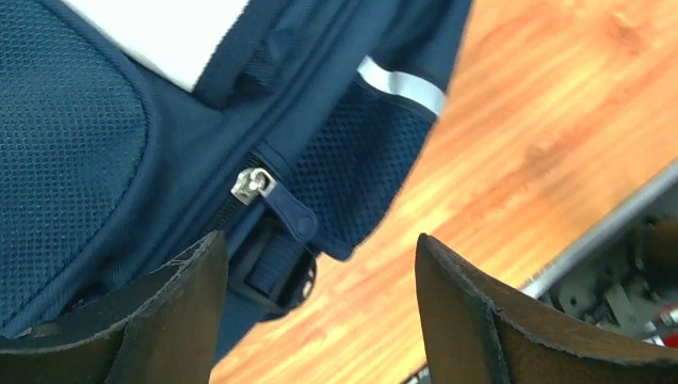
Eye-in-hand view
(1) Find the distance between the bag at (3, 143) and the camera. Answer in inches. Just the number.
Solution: 5.4
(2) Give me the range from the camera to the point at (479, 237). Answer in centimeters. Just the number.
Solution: 31.9
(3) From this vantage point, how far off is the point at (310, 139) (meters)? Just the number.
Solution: 0.180
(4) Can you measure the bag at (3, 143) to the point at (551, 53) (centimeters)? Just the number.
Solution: 35.4
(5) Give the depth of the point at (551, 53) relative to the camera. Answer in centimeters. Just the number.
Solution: 35.3
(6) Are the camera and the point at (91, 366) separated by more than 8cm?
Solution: no
